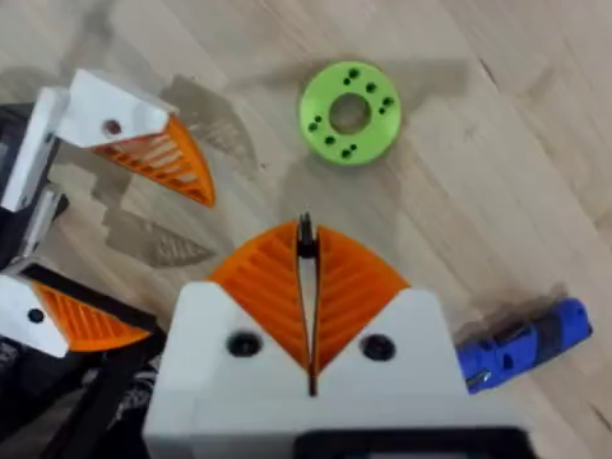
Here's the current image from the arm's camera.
1. Between the lime-green disc at pixel x=349, y=77 and the small dark screw at pixel x=35, y=314, which is at greater depth?
lime-green disc
2. I need the width of the lime-green disc at pixel x=349, y=77. I need it in cm.
8.8
3. What's the camera depth reading for the small black screw at pixel x=378, y=348? I need it in cm.
13.3
